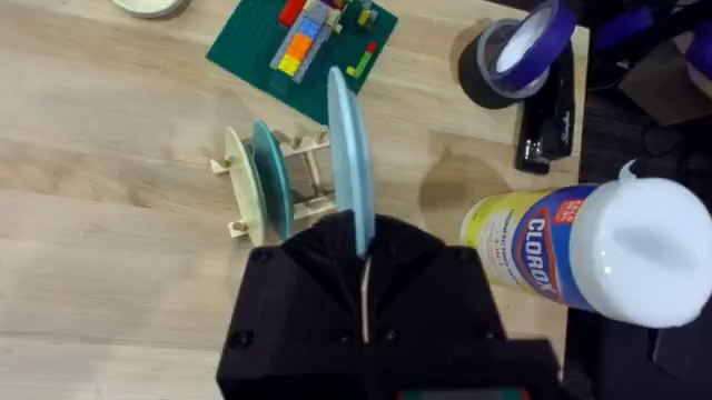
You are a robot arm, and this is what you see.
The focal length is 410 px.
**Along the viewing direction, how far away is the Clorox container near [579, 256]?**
I'd say 296 mm.

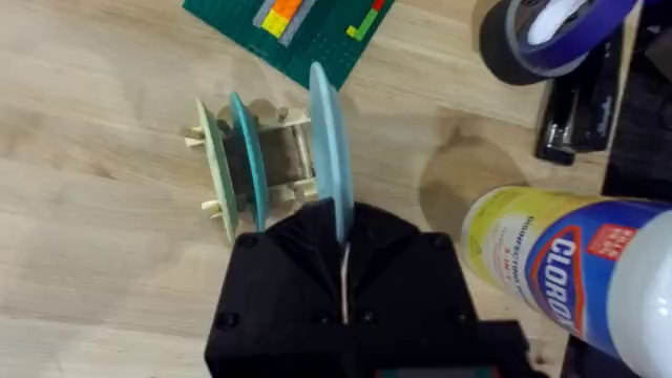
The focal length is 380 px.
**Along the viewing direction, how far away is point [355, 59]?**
I'd say 378 mm.

